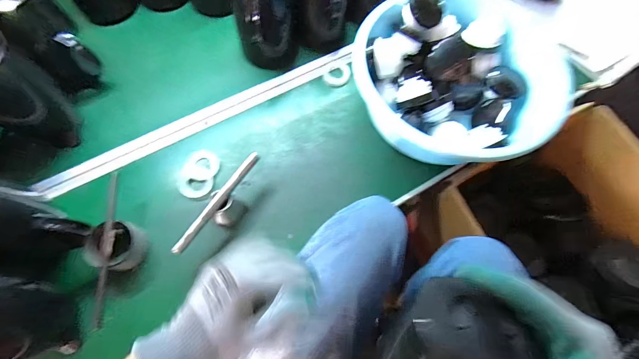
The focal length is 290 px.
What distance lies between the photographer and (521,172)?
77.7 cm

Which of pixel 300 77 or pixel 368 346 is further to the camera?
pixel 300 77

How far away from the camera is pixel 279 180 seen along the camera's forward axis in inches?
22.68

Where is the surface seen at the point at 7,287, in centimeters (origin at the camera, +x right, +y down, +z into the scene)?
(-43.8, 15.2, 41.4)

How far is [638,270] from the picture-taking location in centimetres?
62.1

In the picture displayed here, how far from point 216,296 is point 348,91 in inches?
20.11

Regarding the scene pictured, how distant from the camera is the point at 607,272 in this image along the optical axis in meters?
0.662

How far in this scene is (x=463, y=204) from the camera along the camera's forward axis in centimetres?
55.3

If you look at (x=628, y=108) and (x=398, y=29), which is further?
(x=628, y=108)

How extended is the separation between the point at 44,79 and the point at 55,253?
0.324 metres

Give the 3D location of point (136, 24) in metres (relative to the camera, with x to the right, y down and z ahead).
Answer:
(-0.451, -0.381, 0.724)

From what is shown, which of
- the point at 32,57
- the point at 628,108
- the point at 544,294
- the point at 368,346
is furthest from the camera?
the point at 628,108

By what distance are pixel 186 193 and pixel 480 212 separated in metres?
0.748

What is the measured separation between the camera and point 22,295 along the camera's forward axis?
43.6cm

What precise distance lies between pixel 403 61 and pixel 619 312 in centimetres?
72.1

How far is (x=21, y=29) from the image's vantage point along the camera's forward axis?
50.6cm

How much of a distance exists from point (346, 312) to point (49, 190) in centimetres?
55.2

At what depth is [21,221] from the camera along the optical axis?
1.366 feet

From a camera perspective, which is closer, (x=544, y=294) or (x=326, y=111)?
(x=544, y=294)

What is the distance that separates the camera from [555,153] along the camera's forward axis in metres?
0.716

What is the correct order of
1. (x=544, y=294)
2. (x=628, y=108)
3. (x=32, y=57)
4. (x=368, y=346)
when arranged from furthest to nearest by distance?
(x=628, y=108)
(x=32, y=57)
(x=368, y=346)
(x=544, y=294)

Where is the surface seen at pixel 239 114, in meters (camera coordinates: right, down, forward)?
(-0.172, -0.139, 0.630)
